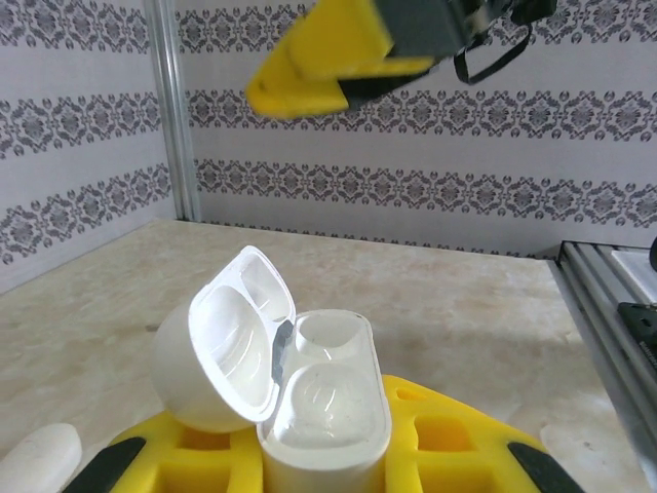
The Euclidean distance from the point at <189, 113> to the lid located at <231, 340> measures 82.3 cm.
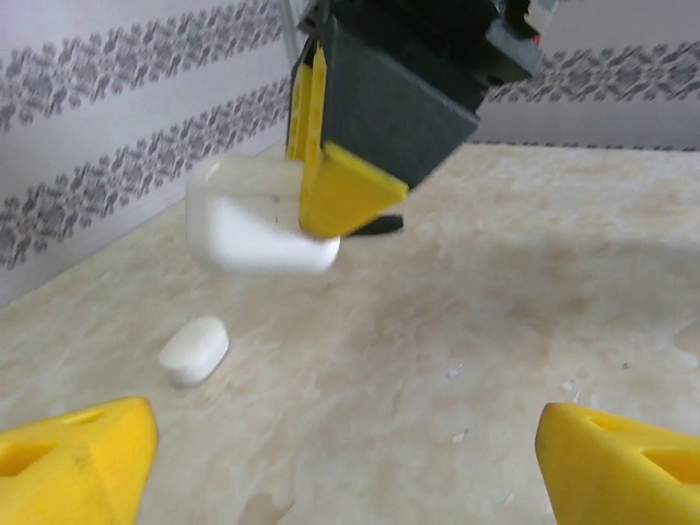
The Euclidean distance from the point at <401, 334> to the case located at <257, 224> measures 21.8 cm.
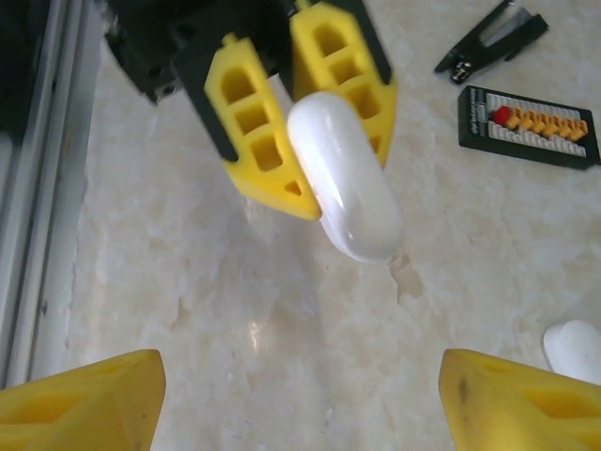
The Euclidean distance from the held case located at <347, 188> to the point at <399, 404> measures 23.9 cm.
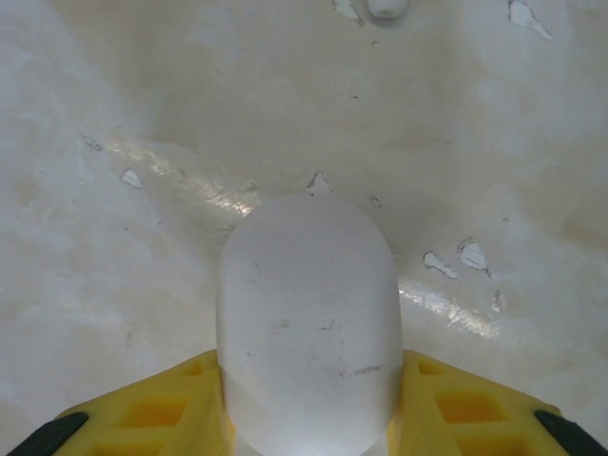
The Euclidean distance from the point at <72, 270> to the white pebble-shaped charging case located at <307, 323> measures 7.5 cm.
